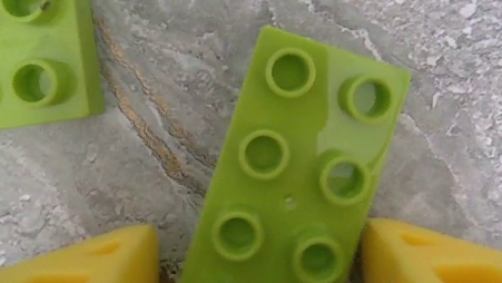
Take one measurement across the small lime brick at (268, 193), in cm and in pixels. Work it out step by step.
Real span ≈ 3.0 cm
Opposite edges: (214, 176), (363, 224)
Apparent span = √((363 - 214)² + (224 - 176)²) = 157 px
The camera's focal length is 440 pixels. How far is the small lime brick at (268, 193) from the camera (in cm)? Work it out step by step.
Distance from the camera = focal length · real span / apparent span = 440 · 3.0 / 157 = 8.4 cm
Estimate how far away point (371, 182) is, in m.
0.08
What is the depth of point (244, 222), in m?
0.08
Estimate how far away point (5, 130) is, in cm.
9.4
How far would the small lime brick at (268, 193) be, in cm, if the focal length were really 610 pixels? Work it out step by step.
Distance from the camera = focal length · real span / apparent span = 610 · 3.0 / 157 = 11.7 cm
